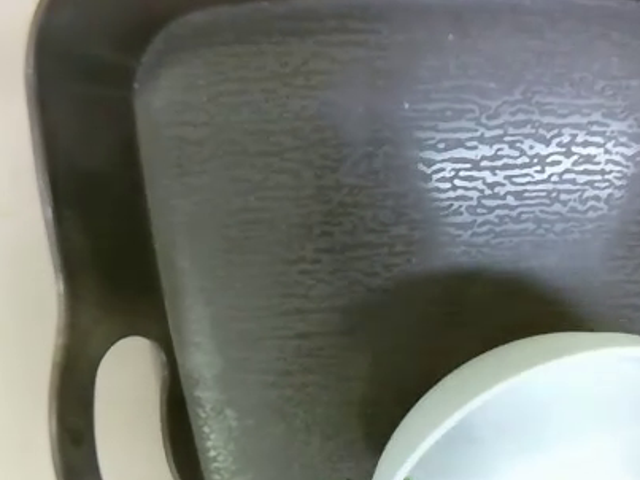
distance to the point at (197, 402) minus distance to the point at (194, 61): 0.02 meters
the point at (111, 412) distance from viewpoint: 0.16 meters
the point at (621, 402) z-depth: 0.15 meters
